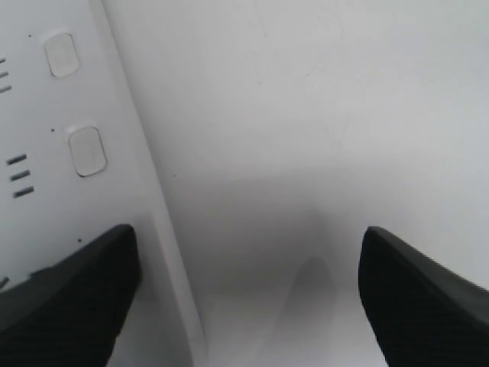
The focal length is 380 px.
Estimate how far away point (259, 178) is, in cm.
15.0
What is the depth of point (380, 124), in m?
0.15
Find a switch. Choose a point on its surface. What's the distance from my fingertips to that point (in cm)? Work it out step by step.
Where the fingertips would meet: pixel (248, 271), depth ~ 12.0 cm
Switch: pixel (89, 157), depth ~ 13.2 cm
Forward = object depth - fingertip depth = 13.2 - 12.0 = 1.2 cm
Right of the fingertips ~ -5.5 cm
Down from the fingertips ~ -3.7 cm
Total distance = sqrt(forward**2 + right**2 + down**2) = sqrt(1.2**2 + (-5.5)**2 + (-3.7)**2) = 6.7 cm
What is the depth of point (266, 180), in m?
0.15
